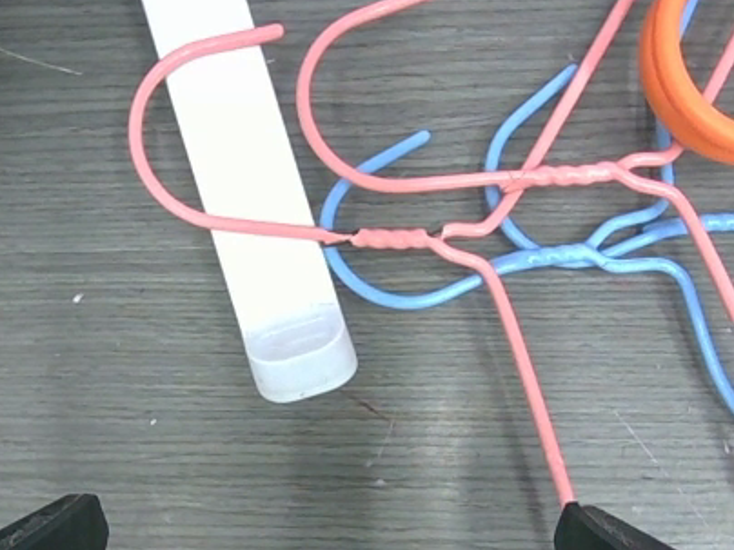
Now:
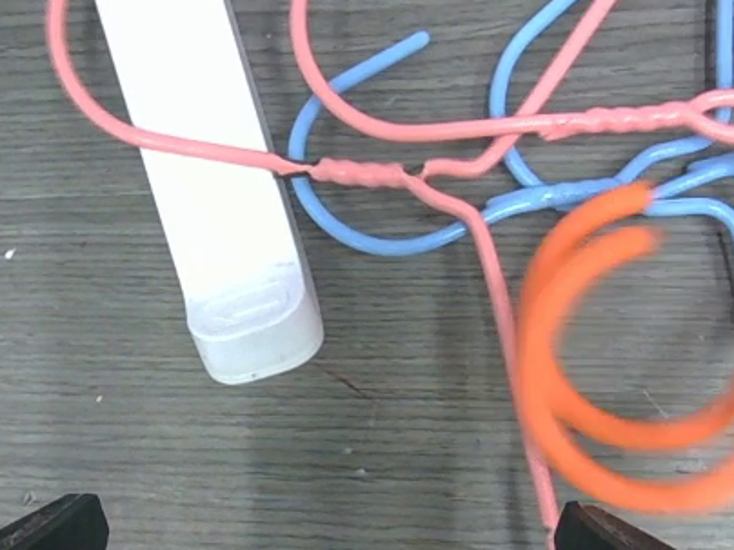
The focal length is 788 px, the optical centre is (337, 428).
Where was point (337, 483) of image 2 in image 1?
[359, 492]
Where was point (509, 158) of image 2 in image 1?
[504, 223]
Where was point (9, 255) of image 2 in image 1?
[77, 299]
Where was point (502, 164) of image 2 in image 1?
[499, 228]
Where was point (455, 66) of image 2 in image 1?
[454, 149]
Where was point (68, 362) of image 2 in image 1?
[126, 390]
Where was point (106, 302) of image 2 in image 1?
[161, 339]
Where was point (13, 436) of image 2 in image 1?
[76, 455]
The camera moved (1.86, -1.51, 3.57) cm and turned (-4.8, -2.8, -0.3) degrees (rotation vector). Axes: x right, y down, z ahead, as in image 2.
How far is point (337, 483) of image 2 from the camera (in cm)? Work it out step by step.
In image 1: (359, 492)
Lens distortion: small
Without the rotation = (359, 492) rotated by (4.8, 2.8, 0.3) degrees = (397, 426)
Disparity in x = 397 - 337 = 60 px
Pixels from centre = 397 - 337 = 60 px
Depth = (focal length * move right - pixels from centre * move ahead) / disparity = (788 * 1.86 - 60 * 3.57) / 60 = (1465.68 - 214.2) / 60 = 1251.48 / 60 = 20.9 cm
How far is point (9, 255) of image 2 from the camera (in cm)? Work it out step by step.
In image 1: (77, 299)
Lens distortion: small
Without the rotation = (77, 299) rotated by (4.8, 2.8, 0.3) degrees = (116, 231)
Disparity in x = 116 - 9 = 107 px
Pixels from centre = 116 - 337 = -221 px
Depth = (focal length * move right - pixels from centre * move ahead) / disparity = (788 * 1.86 - (-221) * 3.57) / 107 = (1465.68 - (-788.97)) / 107 = 2254.65 / 107 = 21.1 cm
